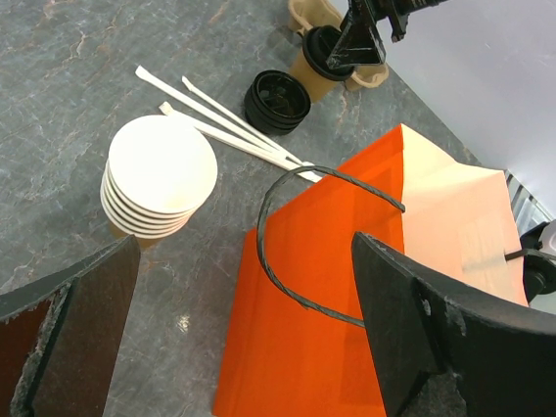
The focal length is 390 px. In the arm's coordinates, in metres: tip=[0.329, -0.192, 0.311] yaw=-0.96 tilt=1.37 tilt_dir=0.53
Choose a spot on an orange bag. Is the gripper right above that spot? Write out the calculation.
Orange bag: at (298, 365)
Where the gripper would land: (146, 335)
Error right in the picture ≈ 0.092 m
Error up in the picture ≈ -0.035 m
Picture right, in the arm's axes = (cos(yaw), sin(yaw)) = (cos(-0.96), sin(-0.96)) = (0.574, -0.819)
Picture up, in the arm's axes = (-sin(yaw), cos(yaw)) = (0.819, 0.574)
Move = error right · picture right + error up · picture up = 0.092 · (0.574, -0.819) + (-0.035) · (0.819, 0.574) = (0.024, -0.095) m
Target = tip + move = (0.329, -0.192) + (0.024, -0.095) = (0.353, -0.287) m
Length of the move = √(0.024² + (-0.095)²) = 0.098 m
Lined up (within 0.02 m)? 0.098 ≥ 0.02, so no
